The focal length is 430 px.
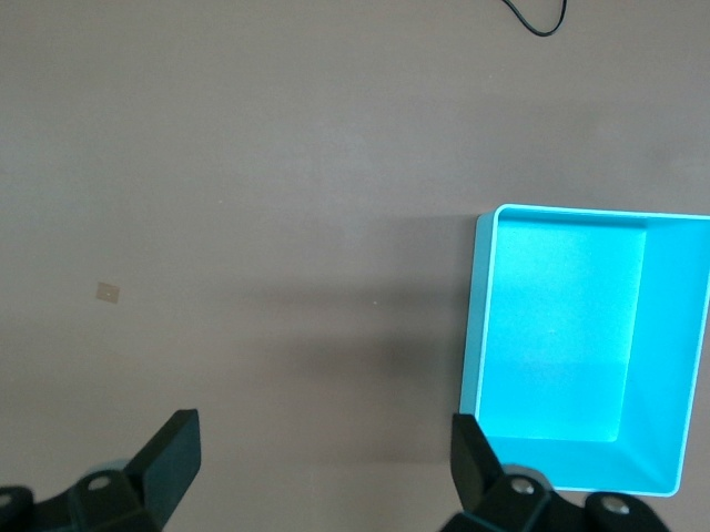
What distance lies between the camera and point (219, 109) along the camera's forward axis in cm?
53.3

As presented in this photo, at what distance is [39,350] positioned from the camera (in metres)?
0.566

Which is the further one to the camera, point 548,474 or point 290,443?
point 290,443

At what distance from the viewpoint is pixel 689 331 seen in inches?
18.76

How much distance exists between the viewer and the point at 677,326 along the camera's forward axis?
0.494m

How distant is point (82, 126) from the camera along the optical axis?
535 mm

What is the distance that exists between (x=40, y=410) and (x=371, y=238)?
1.649 ft

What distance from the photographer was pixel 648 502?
0.588m

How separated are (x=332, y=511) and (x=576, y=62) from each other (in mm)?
672

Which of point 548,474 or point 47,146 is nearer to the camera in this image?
point 548,474

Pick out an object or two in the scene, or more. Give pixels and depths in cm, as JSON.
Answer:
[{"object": "empty turquoise bin", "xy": [566, 333], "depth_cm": 56.5}]

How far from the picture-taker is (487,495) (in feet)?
0.339

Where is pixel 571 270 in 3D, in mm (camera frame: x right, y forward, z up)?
(278, 556, -4)

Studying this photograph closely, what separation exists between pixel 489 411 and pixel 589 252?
0.814 ft

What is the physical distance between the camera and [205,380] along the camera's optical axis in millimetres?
571

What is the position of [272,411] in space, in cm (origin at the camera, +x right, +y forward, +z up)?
(-11.5, 57.6, -19.4)

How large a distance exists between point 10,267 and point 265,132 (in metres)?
0.378
